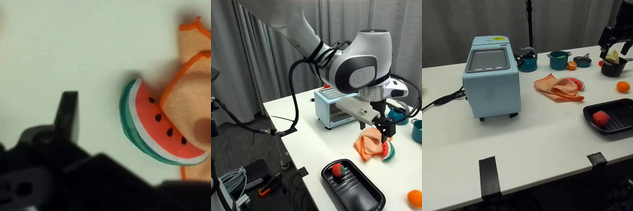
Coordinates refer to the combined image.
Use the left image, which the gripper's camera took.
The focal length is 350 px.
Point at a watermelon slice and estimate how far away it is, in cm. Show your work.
Location: (156, 126)
Edge pixels: (122, 93), (184, 165)
Apparent span = √((184 − 122)² + (165 − 93)²) = 95 px
Real span ≈ 11.0 cm
Distance = focal length × real span ÷ apparent span = 350 × 11.0 ÷ 95 = 40.5 cm
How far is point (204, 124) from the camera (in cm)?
39.2
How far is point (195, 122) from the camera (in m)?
0.39
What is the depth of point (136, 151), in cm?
45.6
